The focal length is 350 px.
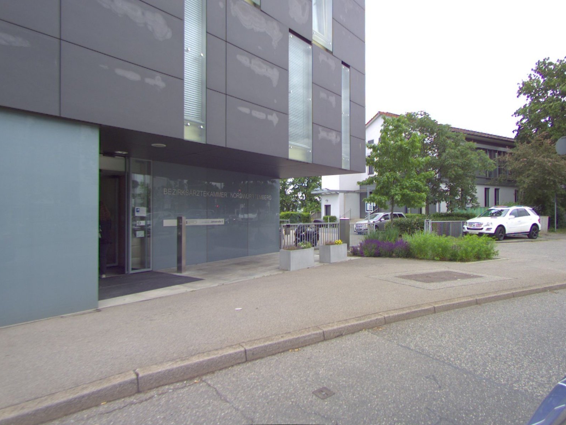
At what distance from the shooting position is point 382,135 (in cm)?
1335

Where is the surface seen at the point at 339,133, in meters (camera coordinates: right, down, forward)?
(1.69, -2.28, 10.49)

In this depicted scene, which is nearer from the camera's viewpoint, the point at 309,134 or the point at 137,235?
the point at 137,235

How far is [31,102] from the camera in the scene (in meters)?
4.75

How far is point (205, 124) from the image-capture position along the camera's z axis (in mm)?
6981

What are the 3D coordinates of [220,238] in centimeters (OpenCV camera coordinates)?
(-194, 77, 1102)

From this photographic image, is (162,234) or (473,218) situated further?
(473,218)

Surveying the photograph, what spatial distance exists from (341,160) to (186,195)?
464 cm

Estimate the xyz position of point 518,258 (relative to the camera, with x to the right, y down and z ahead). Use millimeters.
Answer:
(7289, 1347, 10784)

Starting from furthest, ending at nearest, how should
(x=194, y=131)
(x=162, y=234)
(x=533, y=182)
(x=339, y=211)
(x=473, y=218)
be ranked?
1. (x=339, y=211)
2. (x=533, y=182)
3. (x=473, y=218)
4. (x=162, y=234)
5. (x=194, y=131)

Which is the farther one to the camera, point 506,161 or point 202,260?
point 506,161

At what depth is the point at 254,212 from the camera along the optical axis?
487 inches

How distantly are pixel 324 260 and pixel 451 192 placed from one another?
52.0 ft

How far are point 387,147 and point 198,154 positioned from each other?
8.29 m

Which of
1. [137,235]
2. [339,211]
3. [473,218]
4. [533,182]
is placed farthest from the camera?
[339,211]

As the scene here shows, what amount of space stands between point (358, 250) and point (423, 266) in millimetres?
4075

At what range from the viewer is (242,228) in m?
11.9

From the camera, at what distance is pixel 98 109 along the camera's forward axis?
17.7 ft

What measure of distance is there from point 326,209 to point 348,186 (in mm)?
3431

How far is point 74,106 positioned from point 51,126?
0.41 meters

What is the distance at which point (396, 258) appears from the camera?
36.0 feet

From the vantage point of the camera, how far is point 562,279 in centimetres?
679

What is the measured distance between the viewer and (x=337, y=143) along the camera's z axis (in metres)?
10.4
